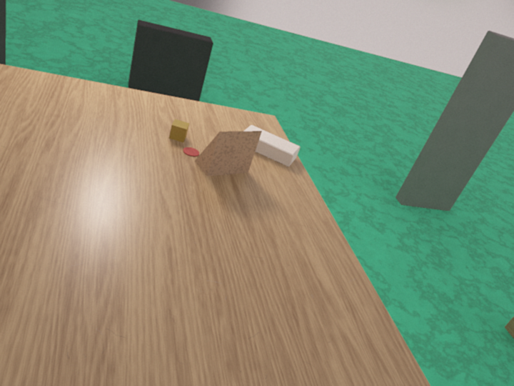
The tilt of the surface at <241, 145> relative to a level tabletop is 90°.
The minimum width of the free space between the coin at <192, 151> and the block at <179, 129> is 0.6 inches.
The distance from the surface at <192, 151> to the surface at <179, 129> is 1.6 inches.
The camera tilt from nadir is 59°.
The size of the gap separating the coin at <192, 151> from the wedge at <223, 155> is 0.4 inches.
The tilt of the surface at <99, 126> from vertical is 90°.
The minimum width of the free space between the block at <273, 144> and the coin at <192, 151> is 3.5 inches.
